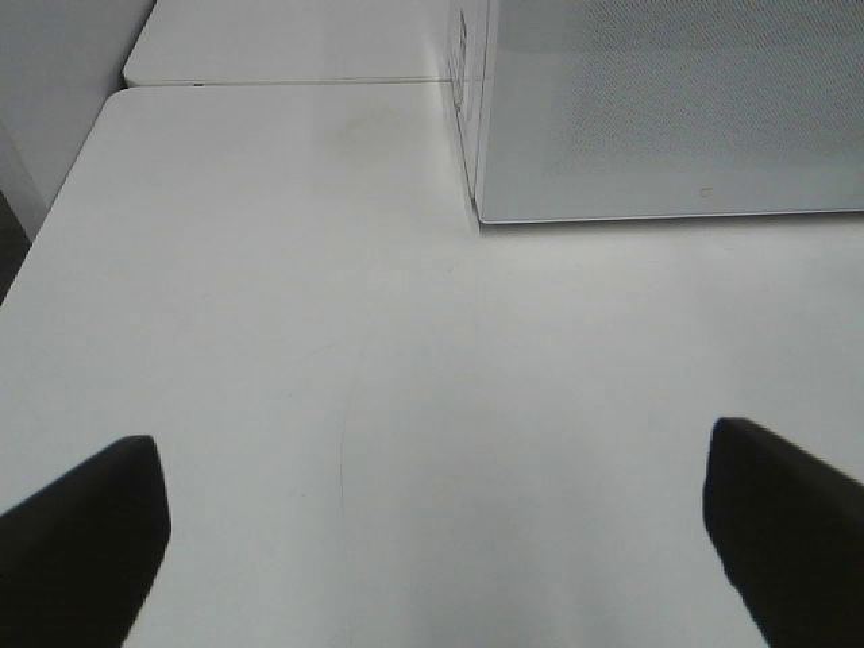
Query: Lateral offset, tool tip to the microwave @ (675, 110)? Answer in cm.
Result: 17.9 centimeters to the right, roughly.
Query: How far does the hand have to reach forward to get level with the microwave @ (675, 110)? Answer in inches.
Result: Around 15.1 inches forward.
